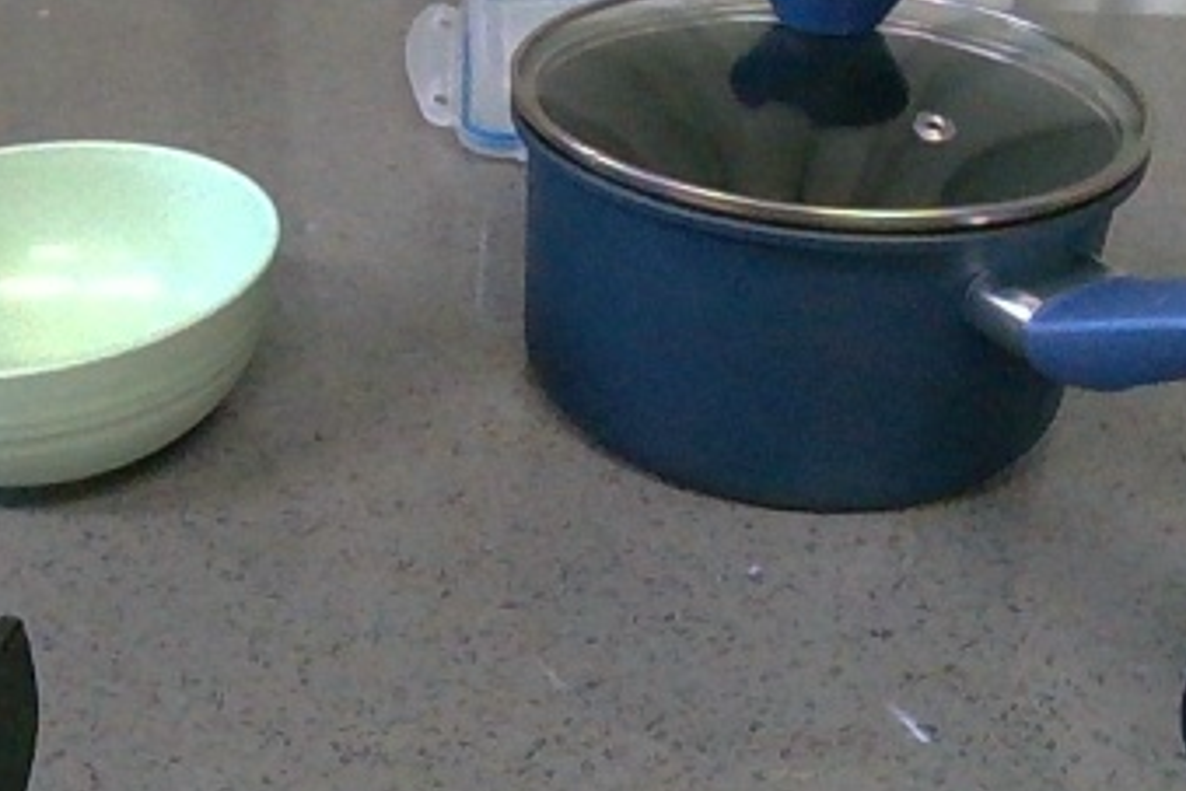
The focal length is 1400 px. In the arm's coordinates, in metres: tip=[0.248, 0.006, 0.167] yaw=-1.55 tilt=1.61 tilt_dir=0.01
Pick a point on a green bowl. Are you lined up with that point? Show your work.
Green bowl: pixel (29, 313)
Where the gripper would land if lowered straight down: below the picture
Gap right in the picture ≈ -0.148 m
Gap up in the picture ≈ 0.309 m
Picture right, in the arm's axes = (cos(yaw), sin(yaw)) = (cos(-1.55), sin(-1.55)) = (0.021, -1.000)
Picture up, in the arm's axes = (-sin(yaw), cos(yaw)) = (1.000, 0.021)
Move = gap right × picture right + gap up × picture up = -0.148 × (0.021, -1.000) + 0.309 × (1.000, 0.021) = (0.306, 0.154) m
New position = tip + move = (0.248, 0.006) + (0.306, 0.154) = (0.554, 0.160) m
Length of the move = √(0.306² + 0.154²) = 0.343 m
Lined up (within 0.02 m)? 0.343 ≥ 0.02, so no
